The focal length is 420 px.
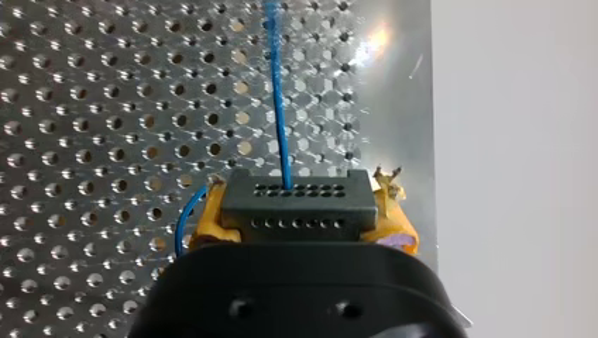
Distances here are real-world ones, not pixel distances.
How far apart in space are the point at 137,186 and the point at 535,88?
308 mm

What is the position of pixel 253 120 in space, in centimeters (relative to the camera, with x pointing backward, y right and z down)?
(-28.9, -3.3, -4.1)

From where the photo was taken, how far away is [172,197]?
0.286m

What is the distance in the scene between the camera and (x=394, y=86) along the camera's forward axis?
1.014 ft

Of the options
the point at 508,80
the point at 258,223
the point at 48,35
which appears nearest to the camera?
the point at 258,223

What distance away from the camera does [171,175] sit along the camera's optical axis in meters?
0.280

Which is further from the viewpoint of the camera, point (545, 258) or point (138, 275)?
point (545, 258)

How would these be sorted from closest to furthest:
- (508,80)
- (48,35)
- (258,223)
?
(258,223) → (48,35) → (508,80)

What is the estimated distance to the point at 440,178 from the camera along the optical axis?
33.3cm

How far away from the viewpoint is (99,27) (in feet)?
0.888

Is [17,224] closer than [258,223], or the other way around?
[258,223]

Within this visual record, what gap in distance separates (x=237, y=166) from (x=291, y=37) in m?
0.096

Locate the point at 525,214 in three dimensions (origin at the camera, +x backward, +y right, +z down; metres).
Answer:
(-0.345, 0.182, 0.027)

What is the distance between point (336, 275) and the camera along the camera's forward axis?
84 mm

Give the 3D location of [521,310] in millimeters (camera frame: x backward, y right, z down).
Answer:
(-354, 183, 108)

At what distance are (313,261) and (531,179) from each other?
314mm

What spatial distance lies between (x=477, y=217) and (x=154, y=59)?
267 millimetres

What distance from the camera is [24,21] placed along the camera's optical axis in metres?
0.264

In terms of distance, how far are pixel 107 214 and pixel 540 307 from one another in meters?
0.345

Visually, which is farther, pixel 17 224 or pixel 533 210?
pixel 533 210

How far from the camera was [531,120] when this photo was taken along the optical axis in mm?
338

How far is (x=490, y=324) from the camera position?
353 mm

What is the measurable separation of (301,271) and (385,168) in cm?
23.6
